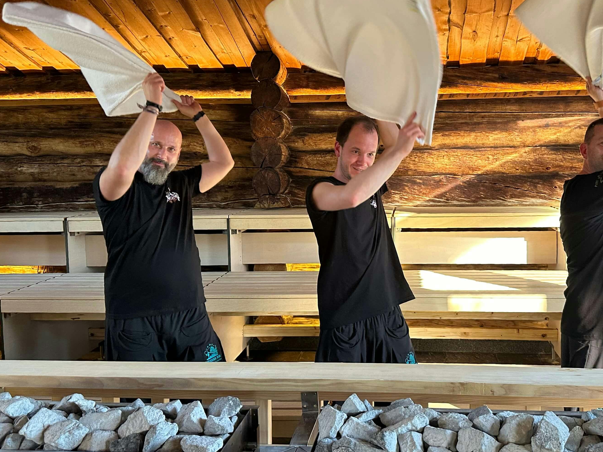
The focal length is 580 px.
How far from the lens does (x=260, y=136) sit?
4.77 metres

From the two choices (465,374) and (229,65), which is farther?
(229,65)

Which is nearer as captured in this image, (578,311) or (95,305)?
(578,311)

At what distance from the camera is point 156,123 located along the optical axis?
2.50 metres

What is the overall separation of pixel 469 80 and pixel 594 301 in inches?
110

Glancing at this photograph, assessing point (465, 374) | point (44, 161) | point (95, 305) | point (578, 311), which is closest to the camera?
point (465, 374)

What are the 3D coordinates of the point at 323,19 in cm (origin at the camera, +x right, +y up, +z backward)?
(7, 68, -192)

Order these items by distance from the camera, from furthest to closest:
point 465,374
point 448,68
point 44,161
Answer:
1. point 44,161
2. point 448,68
3. point 465,374

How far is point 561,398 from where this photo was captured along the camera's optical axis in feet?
5.13

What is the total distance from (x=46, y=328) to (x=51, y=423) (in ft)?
10.3

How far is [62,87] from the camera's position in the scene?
5146 millimetres

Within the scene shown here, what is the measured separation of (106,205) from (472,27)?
2912 millimetres

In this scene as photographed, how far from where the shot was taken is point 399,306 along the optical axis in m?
2.99

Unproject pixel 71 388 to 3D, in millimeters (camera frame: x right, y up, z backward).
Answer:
(-663, -473, -1805)

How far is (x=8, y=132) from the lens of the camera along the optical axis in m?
5.53

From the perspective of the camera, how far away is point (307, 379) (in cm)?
166

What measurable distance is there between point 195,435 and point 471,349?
4.14 metres

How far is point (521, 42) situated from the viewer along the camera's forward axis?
4207 mm

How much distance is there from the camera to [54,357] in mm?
4401

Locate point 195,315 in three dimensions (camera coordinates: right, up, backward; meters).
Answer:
(-0.44, -0.37, -2.53)

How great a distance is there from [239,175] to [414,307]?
7.31ft

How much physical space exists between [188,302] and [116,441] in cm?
115
